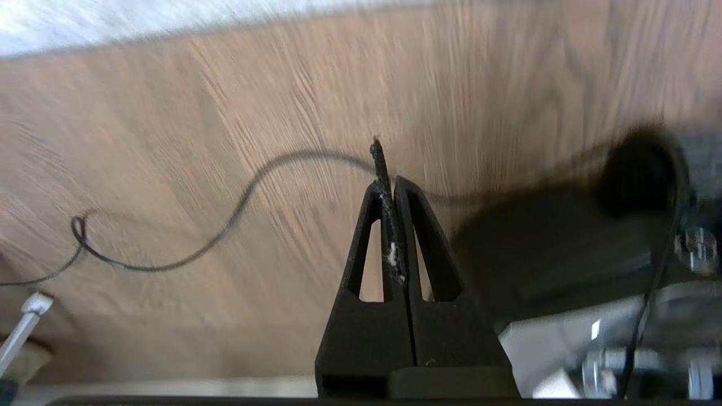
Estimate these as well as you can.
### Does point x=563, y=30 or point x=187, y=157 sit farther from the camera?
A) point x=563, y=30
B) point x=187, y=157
B) point x=187, y=157

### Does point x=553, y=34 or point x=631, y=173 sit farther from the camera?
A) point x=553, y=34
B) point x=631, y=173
B) point x=631, y=173

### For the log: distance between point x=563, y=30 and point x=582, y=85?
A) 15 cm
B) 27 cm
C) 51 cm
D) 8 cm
D) 8 cm

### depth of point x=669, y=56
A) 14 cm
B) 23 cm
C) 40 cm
C) 40 cm

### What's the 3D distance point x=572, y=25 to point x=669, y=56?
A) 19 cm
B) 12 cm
B) 12 cm

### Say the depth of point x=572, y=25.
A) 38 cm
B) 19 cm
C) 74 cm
A) 38 cm

